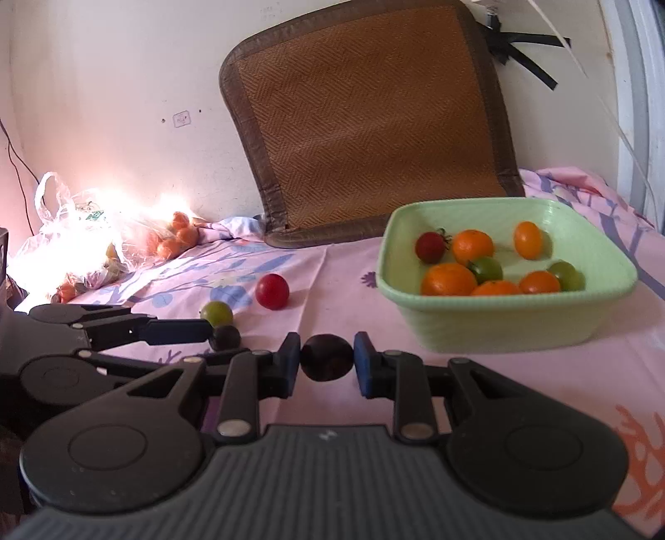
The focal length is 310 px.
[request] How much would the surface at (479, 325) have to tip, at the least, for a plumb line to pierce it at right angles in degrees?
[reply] 73
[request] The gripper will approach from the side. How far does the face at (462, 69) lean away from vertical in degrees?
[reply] 1
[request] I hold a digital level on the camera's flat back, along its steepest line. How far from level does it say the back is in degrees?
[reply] 63
